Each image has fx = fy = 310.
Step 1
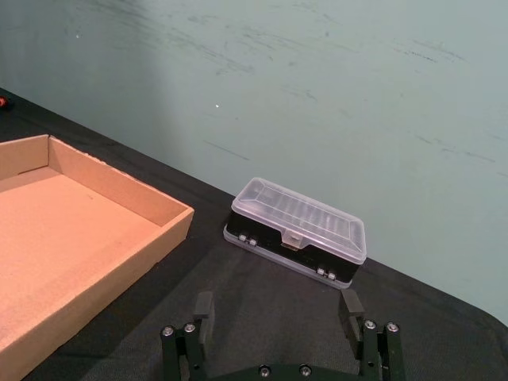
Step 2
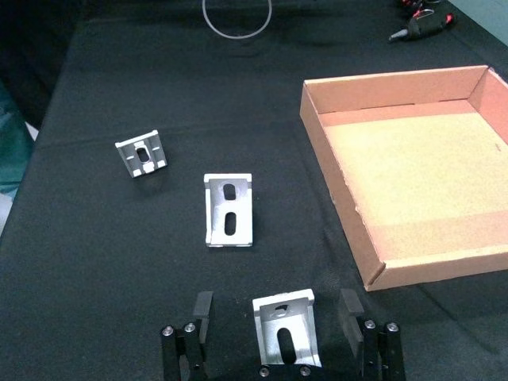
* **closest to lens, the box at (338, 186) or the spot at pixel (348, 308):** the spot at pixel (348, 308)
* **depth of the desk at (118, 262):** 23cm
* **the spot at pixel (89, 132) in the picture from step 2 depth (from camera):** 32cm
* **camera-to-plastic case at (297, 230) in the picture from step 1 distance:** 34cm
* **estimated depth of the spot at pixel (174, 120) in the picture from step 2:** 33cm
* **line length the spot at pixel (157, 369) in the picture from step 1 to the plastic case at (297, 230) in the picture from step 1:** 19cm
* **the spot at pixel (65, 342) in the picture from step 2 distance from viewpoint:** 20cm
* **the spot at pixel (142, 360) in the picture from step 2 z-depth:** 19cm
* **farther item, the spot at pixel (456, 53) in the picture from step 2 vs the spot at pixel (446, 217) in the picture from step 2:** the spot at pixel (456, 53) in the picture from step 2
